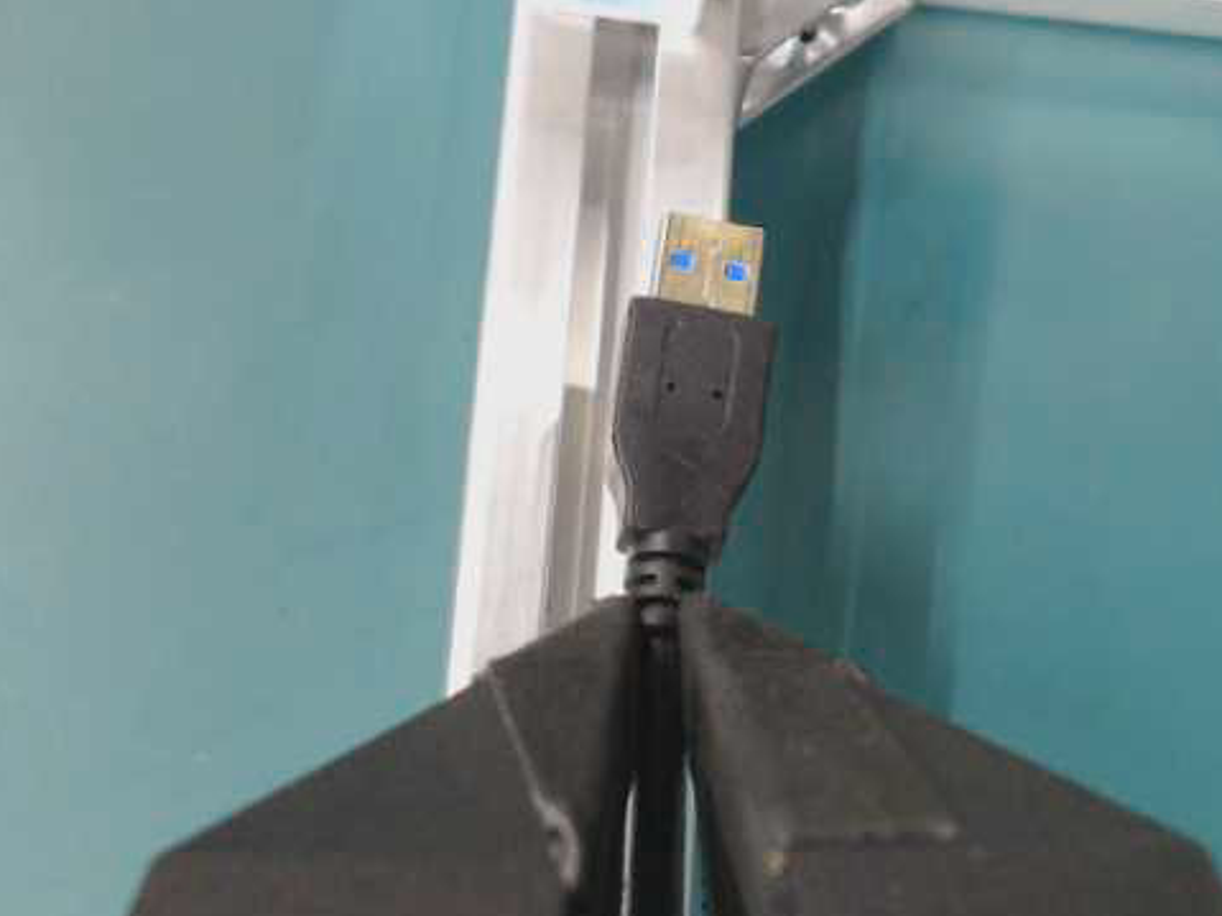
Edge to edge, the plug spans 1.5cm.
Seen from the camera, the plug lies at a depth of 16.3cm.
